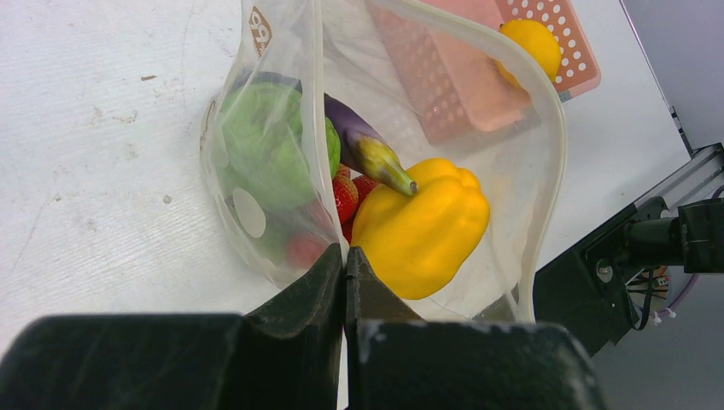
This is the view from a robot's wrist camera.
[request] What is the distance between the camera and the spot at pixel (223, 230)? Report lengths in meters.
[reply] 0.324 meters
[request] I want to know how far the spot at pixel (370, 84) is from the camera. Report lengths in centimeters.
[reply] 40.2 centimeters
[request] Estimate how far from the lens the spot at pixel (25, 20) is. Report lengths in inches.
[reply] 11.5 inches
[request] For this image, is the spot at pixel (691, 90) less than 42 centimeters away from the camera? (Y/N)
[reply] N
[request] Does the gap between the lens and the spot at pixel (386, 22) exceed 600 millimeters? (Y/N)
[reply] N
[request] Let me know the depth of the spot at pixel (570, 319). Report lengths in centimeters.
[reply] 45.3 centimeters
